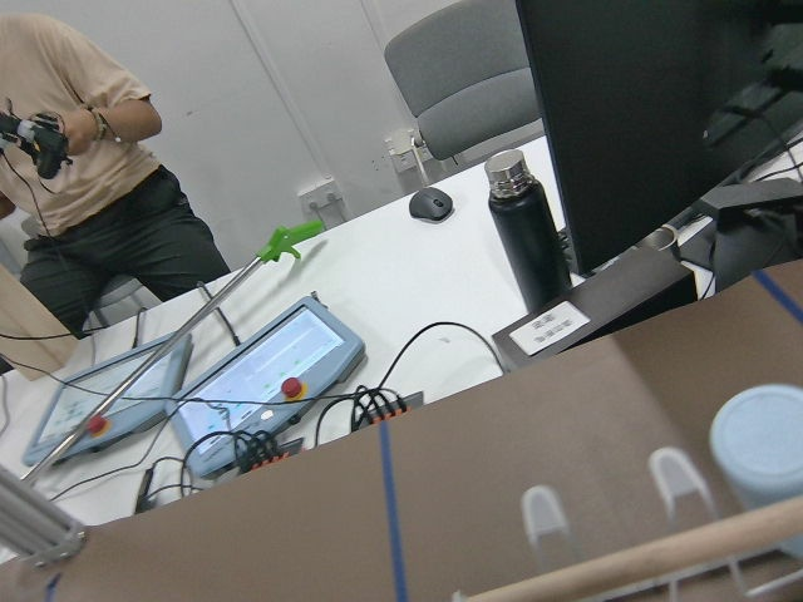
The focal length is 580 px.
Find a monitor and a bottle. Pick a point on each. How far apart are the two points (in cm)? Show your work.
Monitor: at (665, 97), depth ~ 54.2 cm
Bottle: at (520, 210), depth ~ 68.1 cm
Offset in the image plane ~ 13.7 cm
Depth offset = 68.1 - 54.2 = 13.9 cm
Distance = sqrt(offset in the image plane**2 + depth offset**2) = sqrt(13.7**2 + 13.9**2) = 19.5 cm
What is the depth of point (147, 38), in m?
2.064
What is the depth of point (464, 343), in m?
0.808
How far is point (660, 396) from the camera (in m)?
0.502
